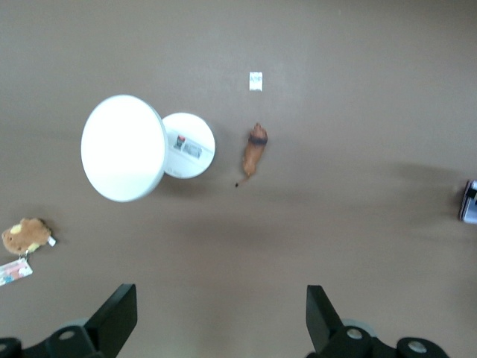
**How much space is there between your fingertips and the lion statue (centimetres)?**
38.5 cm

